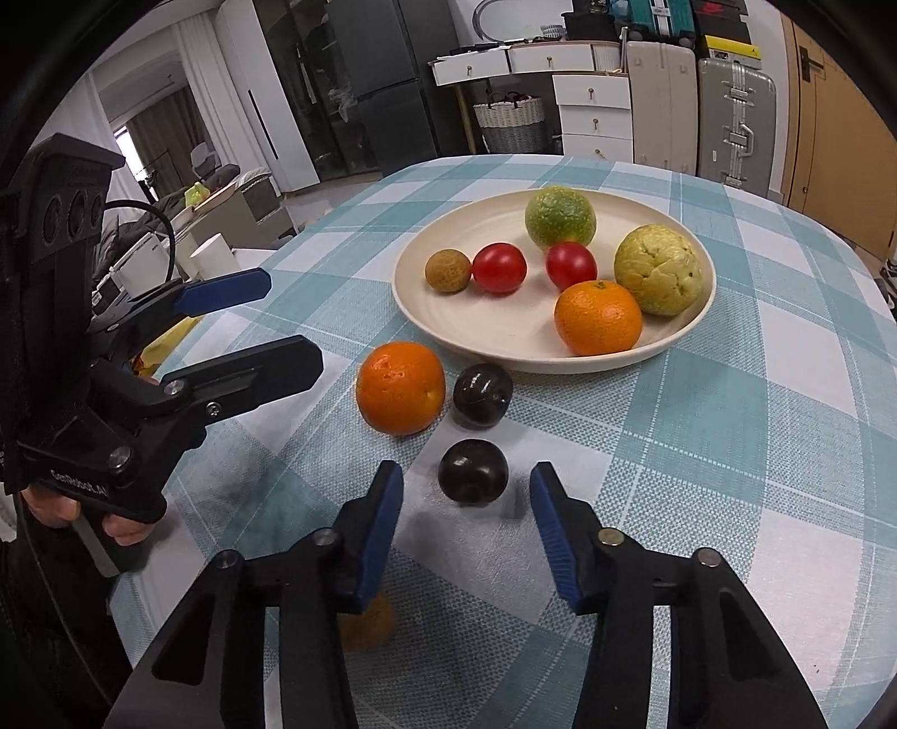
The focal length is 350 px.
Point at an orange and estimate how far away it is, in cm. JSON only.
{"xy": [400, 386], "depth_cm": 13.5}
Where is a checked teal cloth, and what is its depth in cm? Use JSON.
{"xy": [752, 441], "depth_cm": 11.3}
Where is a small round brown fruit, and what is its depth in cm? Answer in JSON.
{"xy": [447, 272], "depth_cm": 19.5}
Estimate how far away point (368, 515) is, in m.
0.09
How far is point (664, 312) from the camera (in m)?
0.15
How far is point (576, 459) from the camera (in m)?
0.13
